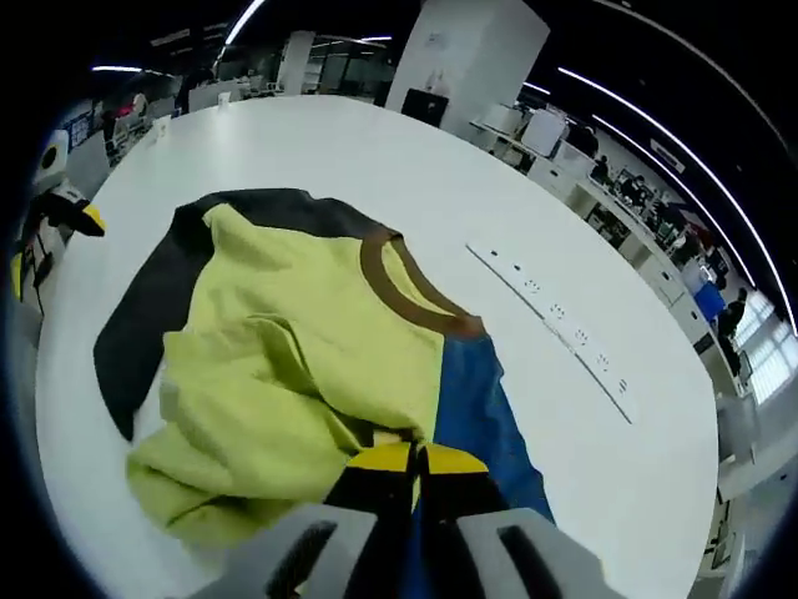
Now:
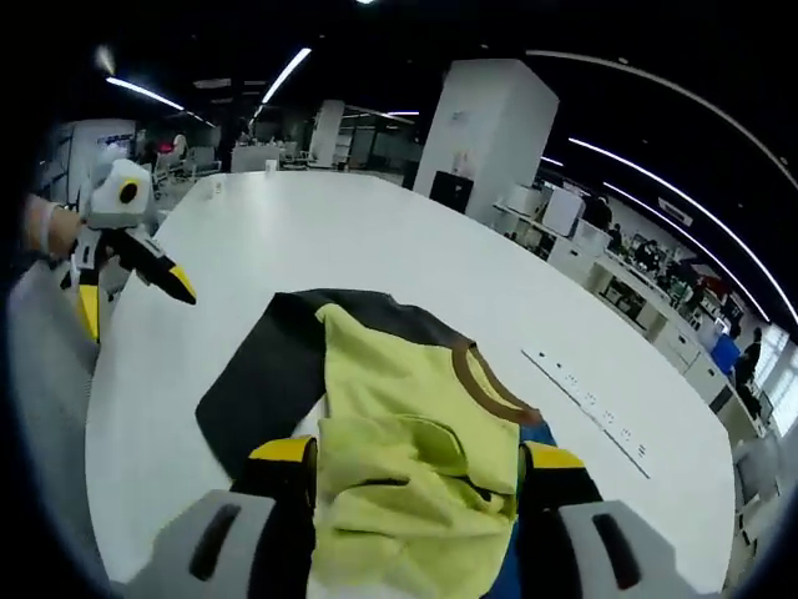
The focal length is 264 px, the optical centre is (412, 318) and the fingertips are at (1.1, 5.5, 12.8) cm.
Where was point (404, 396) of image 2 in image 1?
[276, 297]
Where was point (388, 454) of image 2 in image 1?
[225, 371]
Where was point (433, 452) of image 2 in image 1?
[282, 364]
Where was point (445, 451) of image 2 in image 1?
[288, 359]
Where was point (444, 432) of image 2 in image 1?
[281, 331]
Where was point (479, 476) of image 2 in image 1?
[344, 398]
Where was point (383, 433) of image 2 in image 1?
[229, 343]
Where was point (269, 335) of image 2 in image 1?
[169, 256]
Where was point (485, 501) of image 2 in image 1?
[361, 443]
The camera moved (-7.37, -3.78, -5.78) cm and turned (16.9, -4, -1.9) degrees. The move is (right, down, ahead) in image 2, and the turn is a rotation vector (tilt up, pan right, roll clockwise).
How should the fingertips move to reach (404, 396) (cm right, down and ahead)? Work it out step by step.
Match in image 1: (276, 297)
Lens distortion: too large to triangulate
Estimated depth ≈ 22.2 cm
Right of the camera ≈ -0.6 cm
Down from the camera ≈ 6.7 cm
Offset = (right, down, depth) - fingertips = (-0.6, 6.7, 22.2) - (1.1, 5.5, 12.8) = (-1.7, 1.2, 9.4) cm
Between the fingers? no
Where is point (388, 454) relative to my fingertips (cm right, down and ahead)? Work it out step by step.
Match in image 1: (225, 371)
Lens distortion: too large to triangulate
Estimated depth ≈ 15.2 cm
Right of the camera ≈ -1.5 cm
Down from the camera ≈ 8.7 cm
Offset = (right, down, depth) - fingertips = (-1.5, 8.7, 15.2) - (1.1, 5.5, 12.8) = (-2.6, 3.2, 2.4) cm
Between the fingers? no
